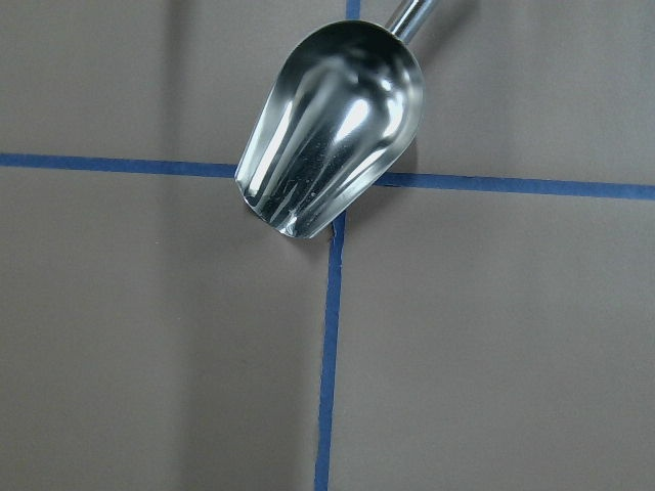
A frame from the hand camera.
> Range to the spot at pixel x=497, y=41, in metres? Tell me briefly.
The spot at pixel x=497, y=41 has a depth from the camera of 0.334 m.
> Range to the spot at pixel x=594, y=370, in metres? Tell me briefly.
The spot at pixel x=594, y=370 has a depth from the camera of 0.326 m.
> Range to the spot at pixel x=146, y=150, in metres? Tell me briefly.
The spot at pixel x=146, y=150 has a depth from the camera of 0.352 m.
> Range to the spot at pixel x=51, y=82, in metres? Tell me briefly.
The spot at pixel x=51, y=82 has a depth from the camera of 0.358 m.
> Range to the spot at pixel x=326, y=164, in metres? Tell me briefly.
The spot at pixel x=326, y=164 has a depth from the camera of 0.321 m.
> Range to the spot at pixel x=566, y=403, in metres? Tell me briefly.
The spot at pixel x=566, y=403 has a depth from the camera of 0.327 m.
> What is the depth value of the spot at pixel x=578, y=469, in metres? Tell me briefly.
Seen from the camera, the spot at pixel x=578, y=469 lies at a depth of 0.326 m.
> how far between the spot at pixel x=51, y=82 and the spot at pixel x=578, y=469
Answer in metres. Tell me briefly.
The spot at pixel x=51, y=82 and the spot at pixel x=578, y=469 are 0.475 m apart.
